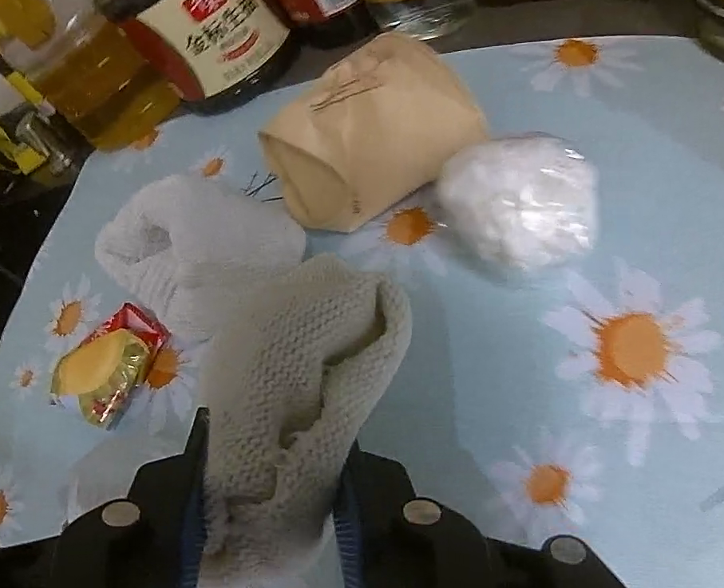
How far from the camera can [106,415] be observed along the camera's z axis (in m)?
0.207

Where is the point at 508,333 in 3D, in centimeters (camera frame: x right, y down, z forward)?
(5.2, 1.4, 16.8)

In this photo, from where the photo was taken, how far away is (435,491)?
0.151 meters

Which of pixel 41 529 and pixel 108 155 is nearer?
pixel 41 529

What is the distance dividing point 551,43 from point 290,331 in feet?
0.727

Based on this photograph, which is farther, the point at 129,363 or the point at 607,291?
the point at 129,363

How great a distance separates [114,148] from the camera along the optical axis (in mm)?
353

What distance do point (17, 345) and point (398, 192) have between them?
0.937 feet

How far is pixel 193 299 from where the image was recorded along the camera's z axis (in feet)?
0.593

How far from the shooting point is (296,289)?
115 millimetres

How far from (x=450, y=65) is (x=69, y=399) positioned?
0.874 feet

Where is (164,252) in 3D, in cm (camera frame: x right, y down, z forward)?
(-8.4, -1.8, 19.7)

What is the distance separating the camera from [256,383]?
0.317ft

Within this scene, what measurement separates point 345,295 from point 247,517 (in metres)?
0.052

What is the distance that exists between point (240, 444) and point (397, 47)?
16.9 cm

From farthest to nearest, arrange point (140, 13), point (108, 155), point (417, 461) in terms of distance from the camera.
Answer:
point (108, 155), point (140, 13), point (417, 461)

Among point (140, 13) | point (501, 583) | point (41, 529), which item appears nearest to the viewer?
point (501, 583)

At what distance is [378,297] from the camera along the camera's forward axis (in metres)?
0.115

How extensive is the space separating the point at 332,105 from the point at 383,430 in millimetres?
120

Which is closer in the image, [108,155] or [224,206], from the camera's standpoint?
[224,206]

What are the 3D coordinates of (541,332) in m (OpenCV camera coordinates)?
(0.063, 0.013, 0.163)

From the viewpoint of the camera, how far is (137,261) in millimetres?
199

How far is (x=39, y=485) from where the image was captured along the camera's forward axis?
8.53 inches
